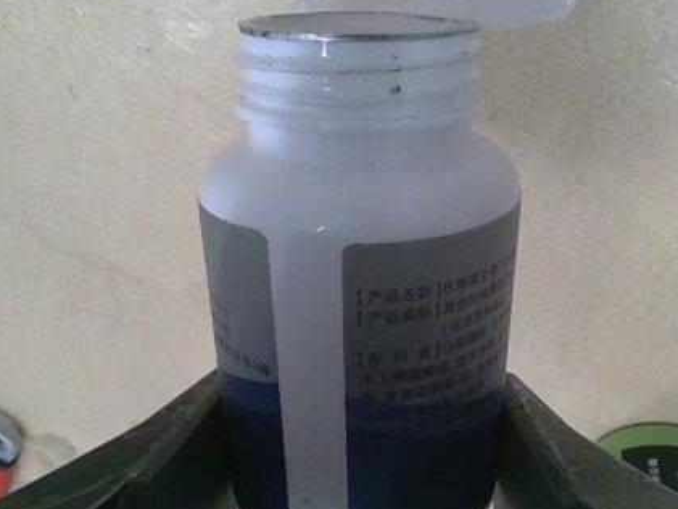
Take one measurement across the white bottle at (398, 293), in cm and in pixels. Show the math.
Real size ≈ 4.6 cm
Edge pixels: (210, 293), (512, 293)
Apparent size = 512 − 210 = 302 px
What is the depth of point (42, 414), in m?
0.318
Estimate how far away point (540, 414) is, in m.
0.114
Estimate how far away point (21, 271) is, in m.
0.250
